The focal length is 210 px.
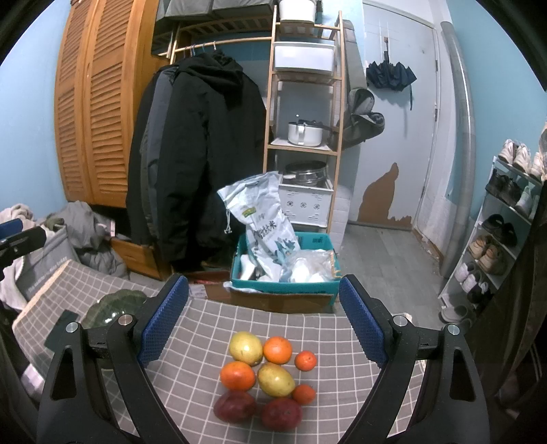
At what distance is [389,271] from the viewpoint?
117.0cm

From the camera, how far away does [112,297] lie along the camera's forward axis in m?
0.432

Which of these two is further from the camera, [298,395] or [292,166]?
[292,166]

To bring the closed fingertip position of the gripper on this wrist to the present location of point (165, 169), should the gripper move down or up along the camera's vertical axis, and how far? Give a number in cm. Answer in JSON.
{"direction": "up", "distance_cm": 20.2}

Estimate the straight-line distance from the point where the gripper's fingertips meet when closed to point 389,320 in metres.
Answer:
0.079

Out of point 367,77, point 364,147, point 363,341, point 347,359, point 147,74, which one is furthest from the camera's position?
point 364,147

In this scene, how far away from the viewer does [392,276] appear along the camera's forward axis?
1.123 metres

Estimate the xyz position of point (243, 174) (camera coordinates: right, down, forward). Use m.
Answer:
(-0.075, -0.167, 0.744)

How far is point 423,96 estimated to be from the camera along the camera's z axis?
1.092m

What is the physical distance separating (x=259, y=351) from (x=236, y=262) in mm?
360

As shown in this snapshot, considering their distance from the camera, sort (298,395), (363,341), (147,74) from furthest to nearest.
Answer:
(147,74), (298,395), (363,341)

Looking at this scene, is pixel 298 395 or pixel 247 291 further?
pixel 247 291

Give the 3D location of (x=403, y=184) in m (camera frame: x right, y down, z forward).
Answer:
(1.159, -0.303, 1.473)

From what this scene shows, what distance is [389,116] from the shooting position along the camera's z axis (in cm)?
125.1

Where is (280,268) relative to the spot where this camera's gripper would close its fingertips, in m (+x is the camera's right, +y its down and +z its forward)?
(0.050, 0.122, 0.555)

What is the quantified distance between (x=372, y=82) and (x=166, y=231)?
1.563 m

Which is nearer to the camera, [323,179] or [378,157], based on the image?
[323,179]

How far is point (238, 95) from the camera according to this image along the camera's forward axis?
0.764 m

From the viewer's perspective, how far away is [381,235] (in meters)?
1.566

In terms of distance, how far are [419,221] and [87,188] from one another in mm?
2450

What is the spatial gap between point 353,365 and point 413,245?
1503mm

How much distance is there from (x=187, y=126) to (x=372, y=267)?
1.284 metres

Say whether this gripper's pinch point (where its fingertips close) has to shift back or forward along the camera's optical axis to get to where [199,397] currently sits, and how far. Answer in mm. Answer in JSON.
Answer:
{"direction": "forward", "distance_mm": 155}

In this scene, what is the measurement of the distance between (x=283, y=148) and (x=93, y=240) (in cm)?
98.4

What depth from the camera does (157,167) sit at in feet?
2.077

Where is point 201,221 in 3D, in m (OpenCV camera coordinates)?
(-0.239, 0.000, 0.779)

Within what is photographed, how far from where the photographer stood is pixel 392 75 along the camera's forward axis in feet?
3.232
